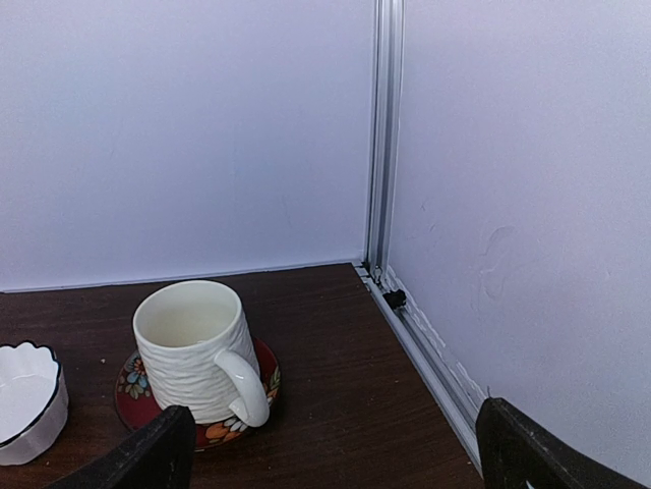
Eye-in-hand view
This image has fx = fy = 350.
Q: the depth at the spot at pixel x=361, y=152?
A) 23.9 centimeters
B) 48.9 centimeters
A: B
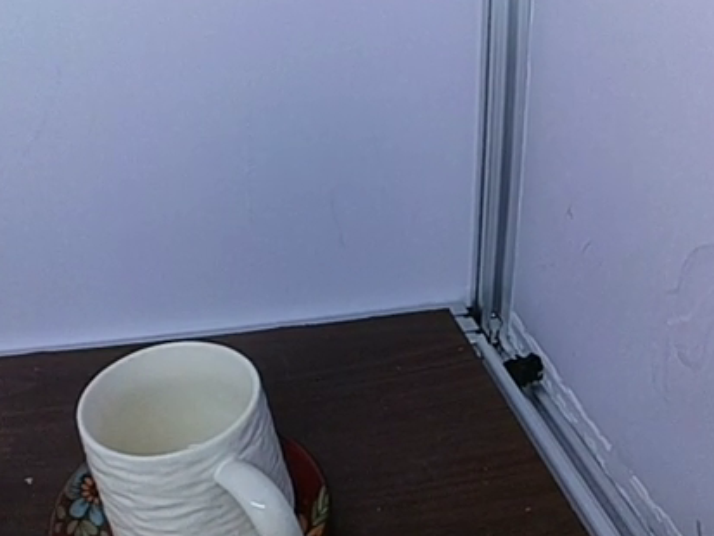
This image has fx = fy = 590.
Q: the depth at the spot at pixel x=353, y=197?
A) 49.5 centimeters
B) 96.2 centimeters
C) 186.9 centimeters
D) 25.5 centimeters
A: A
